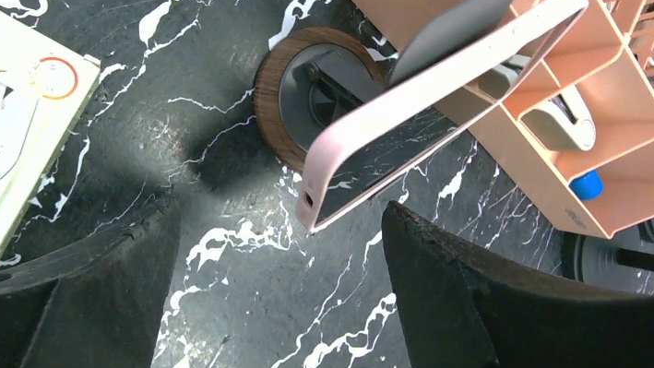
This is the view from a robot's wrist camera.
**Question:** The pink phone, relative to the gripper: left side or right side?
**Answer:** right

